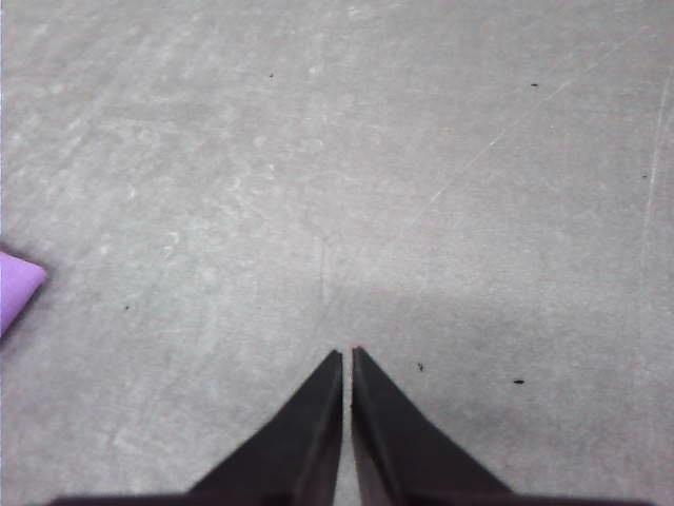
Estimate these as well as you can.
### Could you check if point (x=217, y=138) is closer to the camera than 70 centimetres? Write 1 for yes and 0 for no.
1

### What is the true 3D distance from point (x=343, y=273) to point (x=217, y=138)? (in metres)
The straight-line distance between point (x=343, y=273) and point (x=217, y=138) is 0.173 metres.

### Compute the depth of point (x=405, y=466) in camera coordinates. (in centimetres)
From the viewpoint of this photo, point (x=405, y=466) is 7.3 centimetres away.

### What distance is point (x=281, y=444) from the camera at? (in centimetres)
From the viewpoint of this photo, point (x=281, y=444) is 7.9 centimetres away.

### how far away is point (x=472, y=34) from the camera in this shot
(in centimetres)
The range from the camera to point (x=472, y=34) is 43.1 centimetres.

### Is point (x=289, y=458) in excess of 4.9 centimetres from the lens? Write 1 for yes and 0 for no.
1

